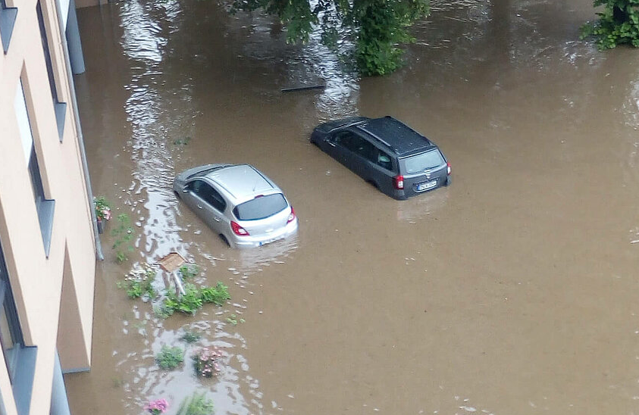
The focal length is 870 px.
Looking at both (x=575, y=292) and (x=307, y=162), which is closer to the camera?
(x=575, y=292)

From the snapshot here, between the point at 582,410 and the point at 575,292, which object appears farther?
the point at 575,292

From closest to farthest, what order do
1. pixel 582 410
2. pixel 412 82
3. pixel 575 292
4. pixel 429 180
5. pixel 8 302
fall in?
pixel 8 302, pixel 582 410, pixel 575 292, pixel 429 180, pixel 412 82

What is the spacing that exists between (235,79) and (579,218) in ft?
31.0

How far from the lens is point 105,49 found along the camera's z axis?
2341cm

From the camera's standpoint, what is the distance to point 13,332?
8500mm

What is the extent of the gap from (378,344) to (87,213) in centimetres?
532

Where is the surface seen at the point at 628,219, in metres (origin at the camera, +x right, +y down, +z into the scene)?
(5.46, 0.21, 15.50)

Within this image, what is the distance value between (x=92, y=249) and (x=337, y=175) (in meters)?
5.14

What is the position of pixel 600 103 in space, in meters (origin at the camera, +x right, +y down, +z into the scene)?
(6.27, -2.32, 19.61)

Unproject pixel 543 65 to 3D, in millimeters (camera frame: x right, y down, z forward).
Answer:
(5482, -3486, 21541)

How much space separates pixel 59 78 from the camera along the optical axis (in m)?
13.3

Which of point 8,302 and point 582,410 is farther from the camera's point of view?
point 582,410

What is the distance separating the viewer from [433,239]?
49.6 feet

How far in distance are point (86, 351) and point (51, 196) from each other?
2.64 m

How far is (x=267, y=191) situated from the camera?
49.4 feet

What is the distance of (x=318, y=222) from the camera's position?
15.7 m

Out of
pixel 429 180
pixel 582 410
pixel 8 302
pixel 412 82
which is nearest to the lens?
pixel 8 302

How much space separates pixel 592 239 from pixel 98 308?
8374 millimetres

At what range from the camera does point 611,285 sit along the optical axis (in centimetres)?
1385

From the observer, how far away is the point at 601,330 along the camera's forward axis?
511 inches

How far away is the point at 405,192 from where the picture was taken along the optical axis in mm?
16138

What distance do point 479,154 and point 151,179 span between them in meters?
6.63
